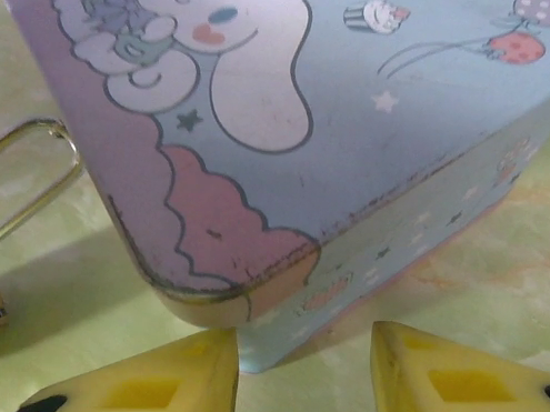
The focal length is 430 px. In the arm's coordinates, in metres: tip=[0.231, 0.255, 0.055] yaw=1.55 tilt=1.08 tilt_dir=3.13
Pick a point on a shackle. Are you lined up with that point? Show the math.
Shackle: at (21, 181)
Where the gripper would land, going straight down: (307, 388)
Error right in the image: about -0.114 m
Error up in the image: about 0.079 m
Image right, in the arm's axes = (cos(yaw), sin(yaw)) = (cos(1.55), sin(1.55)) = (0.021, 1.000)
Image up, in the arm's axes = (-sin(yaw), cos(yaw)) = (-1.000, 0.021)
Move = error right * image right + error up * image up = -0.114 * (0.021, 1.000) + 0.079 * (-1.000, 0.021) = (-0.081, -0.112) m
New position = tip + move = (0.231, 0.255) + (-0.081, -0.112) = (0.150, 0.143) m
Length of the move = sqrt((-0.081)^2 + (-0.112)^2) = 0.138 m
Lined up (within 0.02 m)? 0.138 >= 0.02, so no
